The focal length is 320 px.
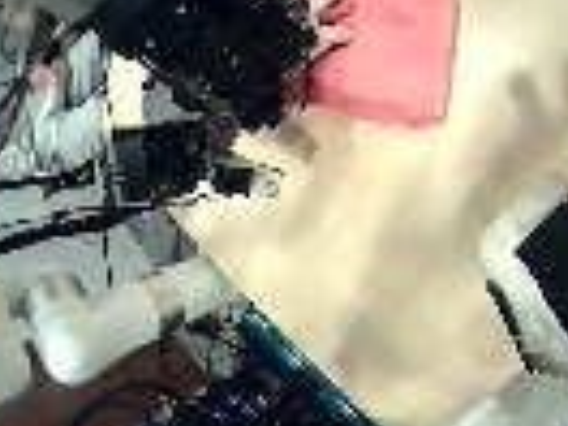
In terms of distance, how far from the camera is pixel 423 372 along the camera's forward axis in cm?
32.0

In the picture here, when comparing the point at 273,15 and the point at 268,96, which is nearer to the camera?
the point at 273,15

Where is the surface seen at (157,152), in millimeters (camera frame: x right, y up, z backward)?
(-94, 45, -228)

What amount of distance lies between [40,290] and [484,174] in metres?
0.520

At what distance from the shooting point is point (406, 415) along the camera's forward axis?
0.341 metres

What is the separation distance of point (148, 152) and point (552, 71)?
32.0 centimetres

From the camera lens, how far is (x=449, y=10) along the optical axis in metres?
0.218

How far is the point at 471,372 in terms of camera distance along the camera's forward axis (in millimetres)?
286

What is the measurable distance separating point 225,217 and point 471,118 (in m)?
0.335

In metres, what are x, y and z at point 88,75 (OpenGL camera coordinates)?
(-0.746, 0.530, -1.056)

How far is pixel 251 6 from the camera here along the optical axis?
0.569 feet

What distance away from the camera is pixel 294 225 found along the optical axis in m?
0.388

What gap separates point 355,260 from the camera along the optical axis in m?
0.348

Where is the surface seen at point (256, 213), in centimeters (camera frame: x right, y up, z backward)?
(-3.6, 0.0, -42.3)

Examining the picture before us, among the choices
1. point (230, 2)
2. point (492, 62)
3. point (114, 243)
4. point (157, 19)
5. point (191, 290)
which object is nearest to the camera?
point (157, 19)

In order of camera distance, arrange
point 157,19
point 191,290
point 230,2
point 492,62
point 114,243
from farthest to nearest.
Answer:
point 114,243 → point 191,290 → point 492,62 → point 230,2 → point 157,19

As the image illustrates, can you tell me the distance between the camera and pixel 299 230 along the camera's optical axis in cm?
38.6

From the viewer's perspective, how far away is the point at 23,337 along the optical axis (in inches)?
13.07

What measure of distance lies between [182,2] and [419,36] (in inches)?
7.35

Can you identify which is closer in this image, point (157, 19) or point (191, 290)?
point (157, 19)

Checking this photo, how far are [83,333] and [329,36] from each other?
417mm

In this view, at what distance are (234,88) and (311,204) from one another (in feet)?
0.626

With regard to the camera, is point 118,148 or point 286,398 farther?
point 286,398
